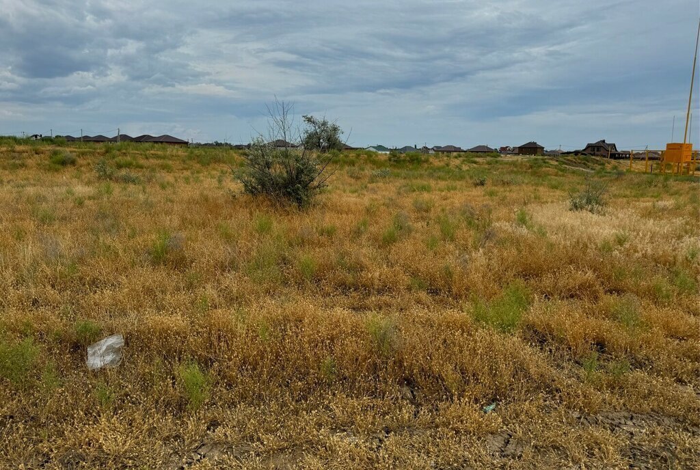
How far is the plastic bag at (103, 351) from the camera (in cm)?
297.1
